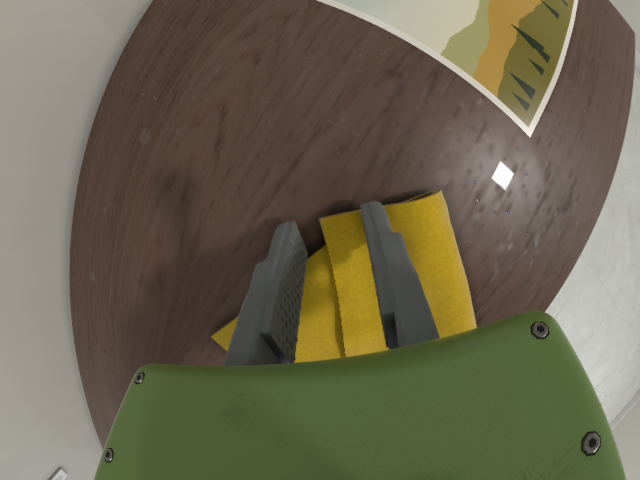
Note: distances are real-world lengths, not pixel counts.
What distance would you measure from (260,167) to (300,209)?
35mm

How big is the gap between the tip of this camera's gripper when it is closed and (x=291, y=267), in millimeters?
47

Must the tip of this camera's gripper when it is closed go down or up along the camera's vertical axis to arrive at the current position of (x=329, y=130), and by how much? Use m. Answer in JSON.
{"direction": "up", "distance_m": 0.050}

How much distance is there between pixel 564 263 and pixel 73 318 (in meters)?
0.530

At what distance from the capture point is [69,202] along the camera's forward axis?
0.624 feet

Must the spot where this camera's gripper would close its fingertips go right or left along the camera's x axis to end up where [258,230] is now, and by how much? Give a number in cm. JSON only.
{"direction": "left", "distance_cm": 4.5}

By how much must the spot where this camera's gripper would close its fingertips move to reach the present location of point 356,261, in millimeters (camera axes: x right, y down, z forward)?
(14, 24, 1)

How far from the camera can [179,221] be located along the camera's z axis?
0.546ft

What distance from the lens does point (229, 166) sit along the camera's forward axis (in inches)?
6.00

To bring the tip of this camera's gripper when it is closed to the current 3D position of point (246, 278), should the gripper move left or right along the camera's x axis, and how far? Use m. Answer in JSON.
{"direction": "left", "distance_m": 0.056}

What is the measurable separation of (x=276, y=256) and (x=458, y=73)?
0.149 meters

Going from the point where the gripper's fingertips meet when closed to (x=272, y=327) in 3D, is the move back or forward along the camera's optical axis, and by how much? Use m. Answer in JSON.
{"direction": "back", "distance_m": 0.069}

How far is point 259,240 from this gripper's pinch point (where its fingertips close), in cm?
4.9

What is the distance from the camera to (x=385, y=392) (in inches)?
1.48

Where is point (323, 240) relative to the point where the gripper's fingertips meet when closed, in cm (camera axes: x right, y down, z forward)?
(-0.5, 1.2, 1.0)

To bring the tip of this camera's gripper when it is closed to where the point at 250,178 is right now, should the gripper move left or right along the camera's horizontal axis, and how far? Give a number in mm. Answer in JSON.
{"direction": "left", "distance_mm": 49}

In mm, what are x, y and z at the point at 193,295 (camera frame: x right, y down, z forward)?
(-96, 42, 179)

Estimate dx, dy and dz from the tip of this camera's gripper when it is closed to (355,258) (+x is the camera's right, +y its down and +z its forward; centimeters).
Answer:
(1.3, 2.2, 0.0)

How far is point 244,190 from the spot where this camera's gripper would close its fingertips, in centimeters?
5.8

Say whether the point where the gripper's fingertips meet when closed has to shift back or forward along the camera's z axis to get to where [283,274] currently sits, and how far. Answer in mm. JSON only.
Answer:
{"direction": "back", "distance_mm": 47}
